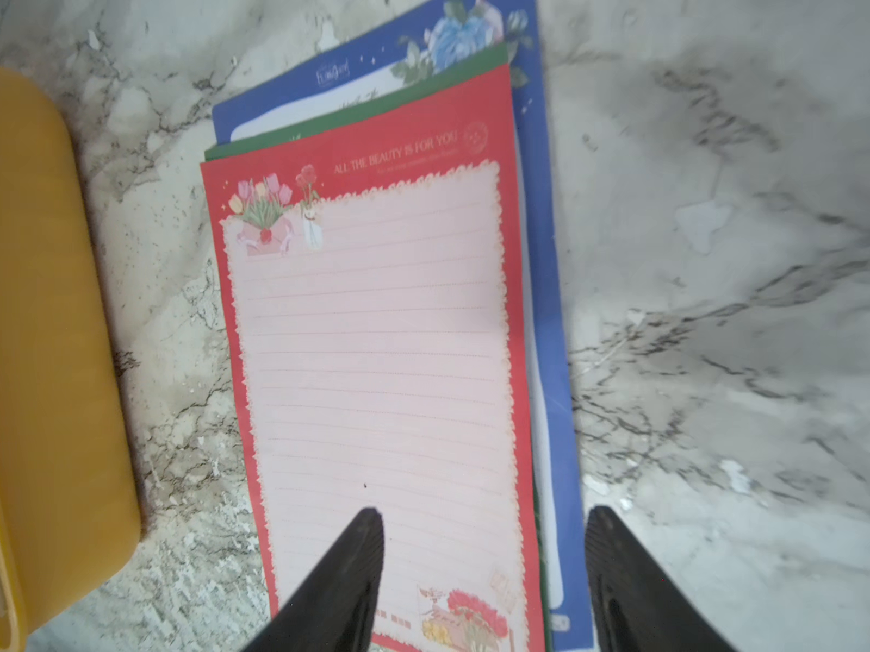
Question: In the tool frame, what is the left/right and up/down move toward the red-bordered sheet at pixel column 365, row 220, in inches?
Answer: left by 2.0 in, up by 2.1 in

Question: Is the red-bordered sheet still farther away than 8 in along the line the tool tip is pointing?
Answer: no

